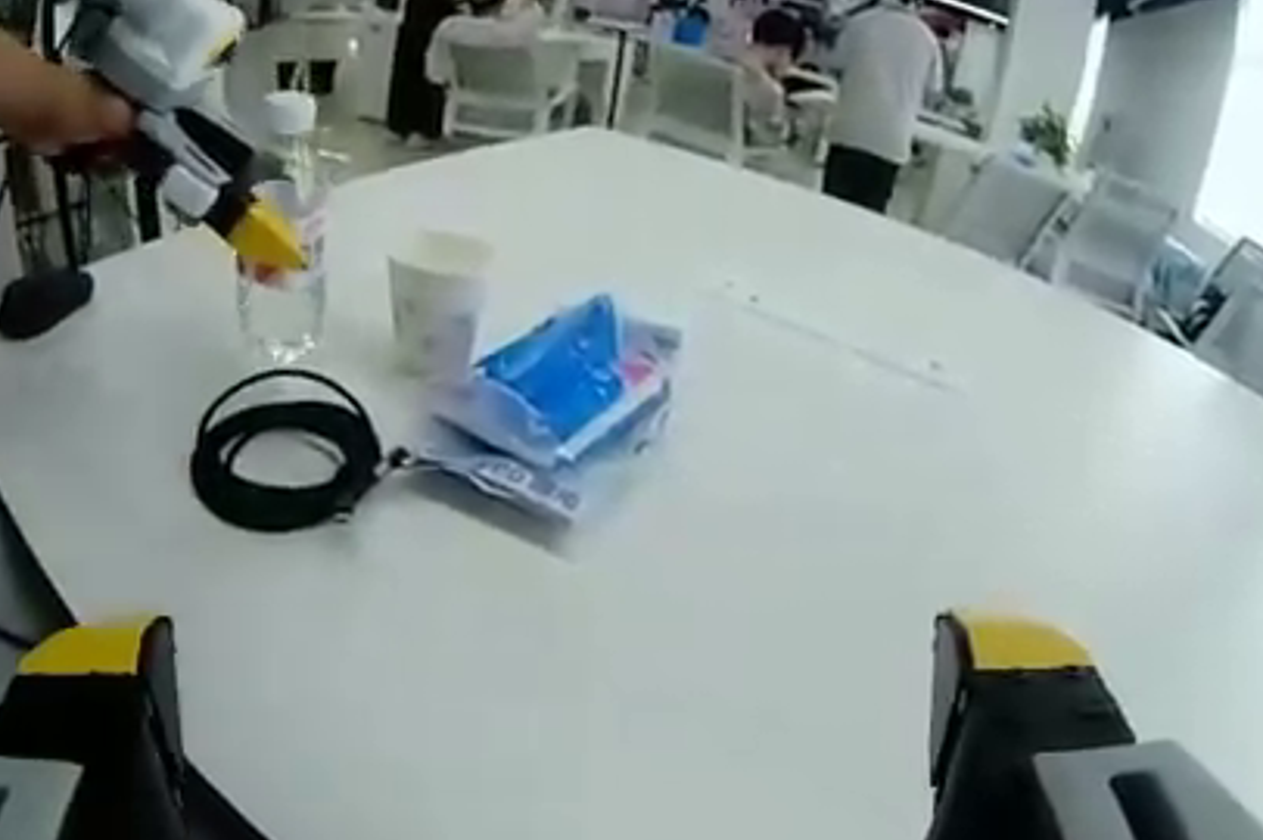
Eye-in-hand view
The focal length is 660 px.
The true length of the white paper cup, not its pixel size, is 9.8 cm.
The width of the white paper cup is 6.0 cm.
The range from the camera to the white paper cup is 43.7 cm.
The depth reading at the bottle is 38.4 cm.
